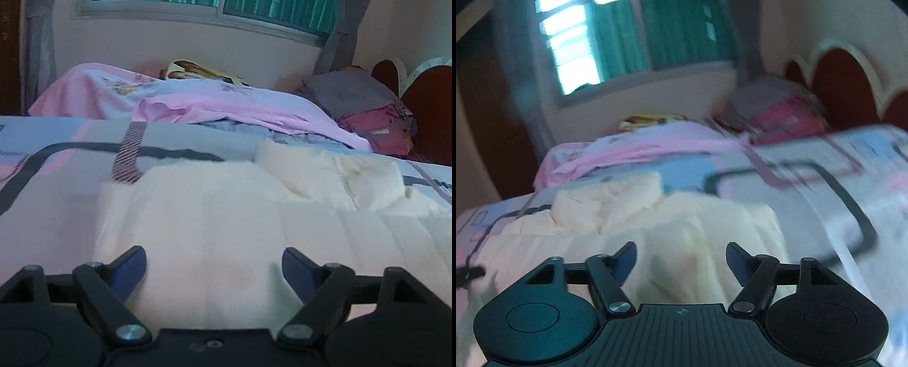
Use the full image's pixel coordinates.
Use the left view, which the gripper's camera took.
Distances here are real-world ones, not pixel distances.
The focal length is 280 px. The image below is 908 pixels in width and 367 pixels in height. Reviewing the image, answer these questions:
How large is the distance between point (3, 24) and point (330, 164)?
187.1 centimetres

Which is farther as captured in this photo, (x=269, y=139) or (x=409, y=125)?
(x=409, y=125)

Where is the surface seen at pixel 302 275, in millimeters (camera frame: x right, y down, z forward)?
(36, 43, 124)

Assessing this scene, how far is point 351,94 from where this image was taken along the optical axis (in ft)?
4.56

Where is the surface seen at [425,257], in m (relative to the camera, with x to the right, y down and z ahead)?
(0.200, 0.074, 0.225)

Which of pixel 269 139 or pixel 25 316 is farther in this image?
pixel 269 139

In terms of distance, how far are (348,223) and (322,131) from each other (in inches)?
17.52

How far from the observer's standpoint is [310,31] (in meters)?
1.67

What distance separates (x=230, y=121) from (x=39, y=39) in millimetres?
1387

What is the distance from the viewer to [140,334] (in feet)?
0.19

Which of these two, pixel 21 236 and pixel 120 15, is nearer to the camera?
pixel 21 236

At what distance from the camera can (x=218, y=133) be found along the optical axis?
1.497ft

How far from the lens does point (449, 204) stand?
0.43m

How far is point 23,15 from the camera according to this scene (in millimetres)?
1103

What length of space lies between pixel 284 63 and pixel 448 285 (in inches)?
69.77

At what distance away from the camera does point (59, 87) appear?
2.629ft

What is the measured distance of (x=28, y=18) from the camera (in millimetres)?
1086
